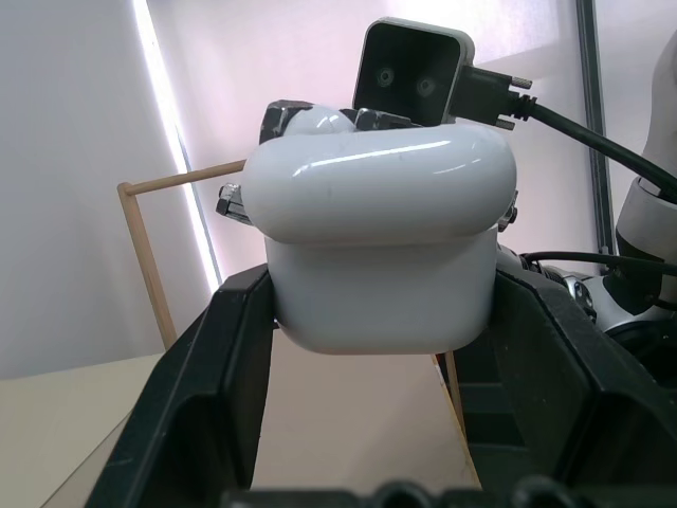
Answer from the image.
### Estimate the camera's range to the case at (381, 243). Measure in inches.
3.2 in from the camera.

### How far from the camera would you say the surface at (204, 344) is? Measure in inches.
Roughly 2.6 in from the viewpoint.

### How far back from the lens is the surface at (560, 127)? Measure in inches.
7.0 in from the camera.

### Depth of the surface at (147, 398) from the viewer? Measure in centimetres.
The depth is 6.2 cm.

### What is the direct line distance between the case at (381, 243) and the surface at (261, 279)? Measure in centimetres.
Roughly 2.8 cm in a straight line.

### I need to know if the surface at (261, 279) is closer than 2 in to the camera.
no

